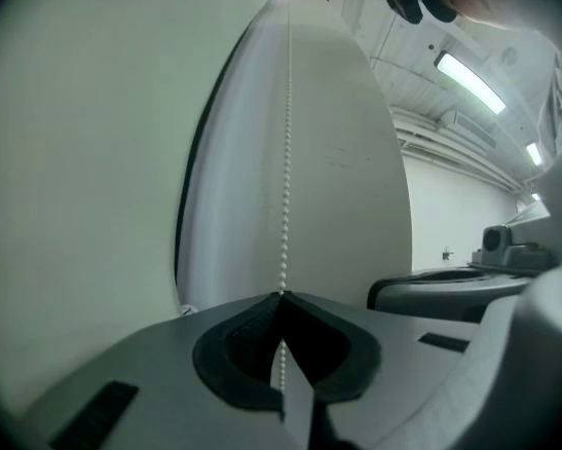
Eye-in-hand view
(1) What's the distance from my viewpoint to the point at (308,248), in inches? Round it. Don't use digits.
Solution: Five inches
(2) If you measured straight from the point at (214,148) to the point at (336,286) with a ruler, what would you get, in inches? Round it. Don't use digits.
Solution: Seven inches
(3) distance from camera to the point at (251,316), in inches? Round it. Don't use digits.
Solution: Three inches
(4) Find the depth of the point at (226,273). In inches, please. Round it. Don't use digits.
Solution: Five inches
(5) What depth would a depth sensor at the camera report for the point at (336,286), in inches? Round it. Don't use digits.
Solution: Five inches
